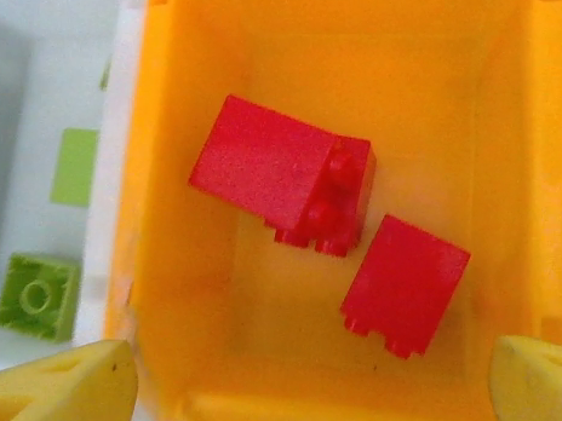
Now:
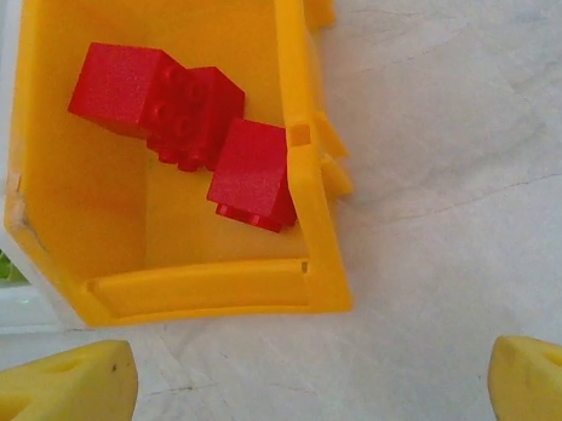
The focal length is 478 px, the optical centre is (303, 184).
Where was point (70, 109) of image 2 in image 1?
[192, 182]
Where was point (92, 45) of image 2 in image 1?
[229, 98]
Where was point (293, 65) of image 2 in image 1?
[551, 226]
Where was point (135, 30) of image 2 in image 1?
[245, 49]
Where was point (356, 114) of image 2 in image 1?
hidden
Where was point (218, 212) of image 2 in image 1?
[346, 325]
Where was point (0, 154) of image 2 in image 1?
[100, 241]
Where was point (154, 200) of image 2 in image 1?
[243, 267]
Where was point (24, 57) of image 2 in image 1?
[144, 107]
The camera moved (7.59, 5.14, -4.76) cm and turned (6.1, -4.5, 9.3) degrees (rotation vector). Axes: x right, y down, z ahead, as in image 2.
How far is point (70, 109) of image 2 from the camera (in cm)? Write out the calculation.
In image 1: (192, 182)
Lens distortion: small
With the camera's turn undone = (192, 182) rotated by (-6.1, 4.5, -9.3) degrees = (235, 247)
Disparity in x = 235 - 70 = 165 px
Pixels from centre = 235 - 303 = -68 px
Depth = (focal length * move right - pixels from centre * move ahead) / disparity = (478 * 7.59 - (-68) * (-4.76)) / 165 = (3628.02 - 323.68) / 165 = 3304.34 / 165 = 20.0 cm
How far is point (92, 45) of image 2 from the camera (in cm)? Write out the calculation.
In image 1: (229, 98)
Lens distortion: small
With the camera's turn undone = (229, 98) rotated by (-6.1, 4.5, -9.3) degrees = (259, 160)
Disparity in x = 259 - 92 = 167 px
Pixels from centre = 259 - 303 = -44 px
Depth = (focal length * move right - pixels from centre * move ahead) / disparity = (478 * 7.59 - (-44) * (-4.76)) / 167 = (3628.02 - 209.44) / 167 = 3418.58 / 167 = 20.5 cm
